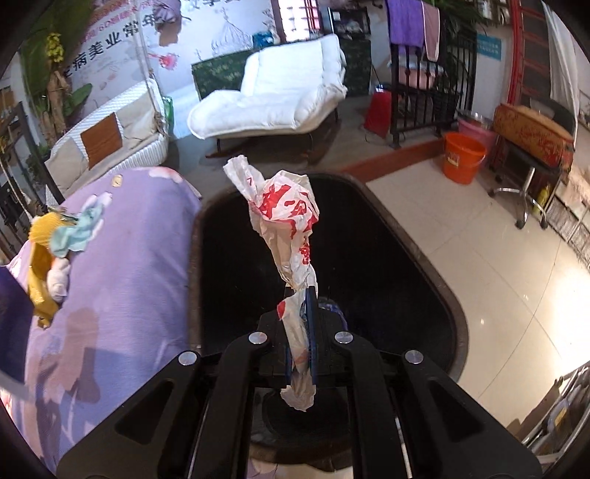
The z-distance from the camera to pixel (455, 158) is 107.1 centimetres.
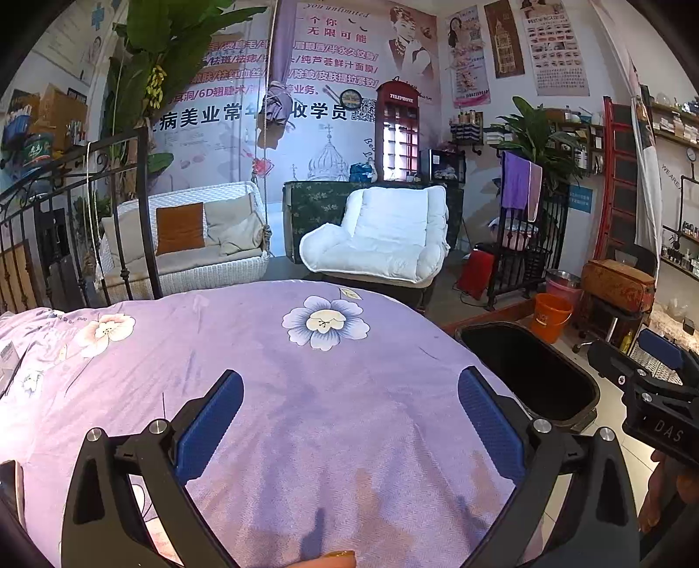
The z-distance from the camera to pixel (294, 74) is 199.2 centimetres.
